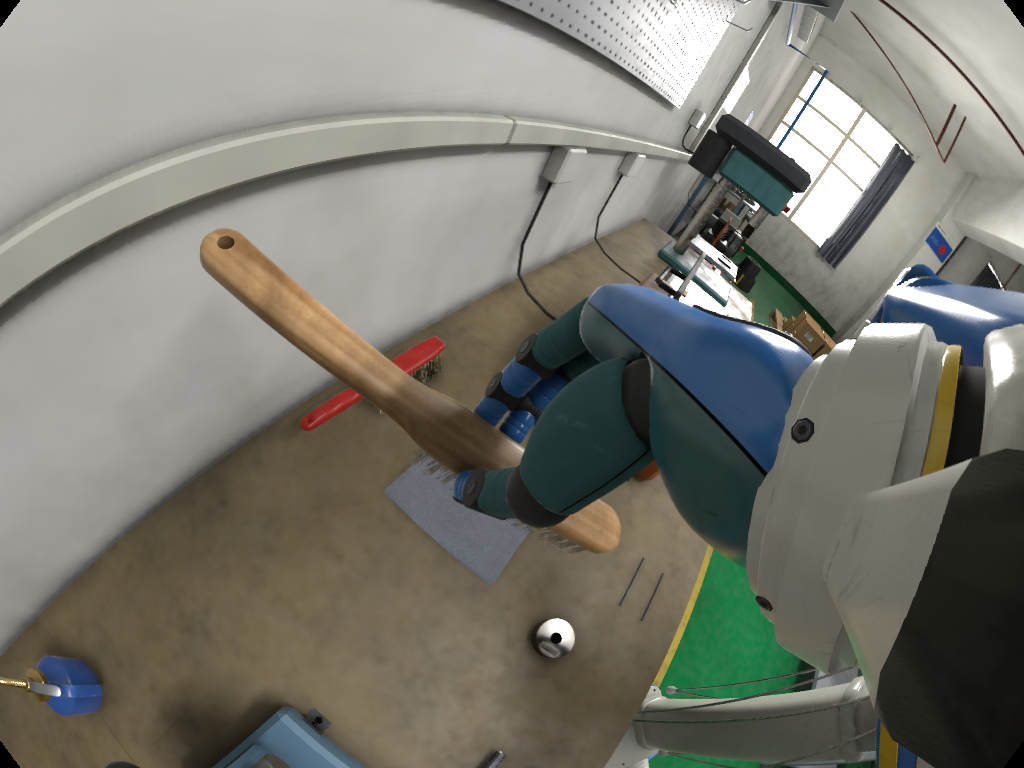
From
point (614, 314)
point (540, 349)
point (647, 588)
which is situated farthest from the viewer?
point (647, 588)

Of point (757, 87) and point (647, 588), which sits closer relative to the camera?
point (647, 588)

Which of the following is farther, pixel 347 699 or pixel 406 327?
pixel 406 327

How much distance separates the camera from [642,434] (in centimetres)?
8.3

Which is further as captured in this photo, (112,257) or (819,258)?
(819,258)

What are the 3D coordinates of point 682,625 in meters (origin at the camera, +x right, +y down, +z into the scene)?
(0.748, 1.059, 1.294)

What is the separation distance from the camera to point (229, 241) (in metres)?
0.127

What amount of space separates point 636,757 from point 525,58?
1555 mm

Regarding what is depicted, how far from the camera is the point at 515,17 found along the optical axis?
297mm

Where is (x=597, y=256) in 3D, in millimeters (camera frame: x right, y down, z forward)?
(288, -430, 1196)

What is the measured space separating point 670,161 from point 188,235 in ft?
5.709

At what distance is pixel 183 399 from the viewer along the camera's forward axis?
0.316m

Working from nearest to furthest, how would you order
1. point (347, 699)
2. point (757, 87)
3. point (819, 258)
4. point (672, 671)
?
point (347, 699) < point (672, 671) < point (757, 87) < point (819, 258)

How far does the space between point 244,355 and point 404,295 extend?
28.6cm

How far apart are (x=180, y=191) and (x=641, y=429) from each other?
32.0 centimetres

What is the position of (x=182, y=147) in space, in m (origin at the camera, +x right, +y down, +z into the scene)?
(-0.243, -0.175, 0.161)

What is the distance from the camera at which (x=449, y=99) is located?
349 millimetres

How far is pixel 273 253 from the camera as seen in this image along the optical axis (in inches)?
12.57

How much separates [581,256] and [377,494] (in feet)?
3.154

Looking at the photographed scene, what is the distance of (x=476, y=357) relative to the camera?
0.719 m

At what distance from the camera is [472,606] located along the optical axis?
0.441m

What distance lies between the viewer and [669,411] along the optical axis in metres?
0.069

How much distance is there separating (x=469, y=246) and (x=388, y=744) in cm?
77.8
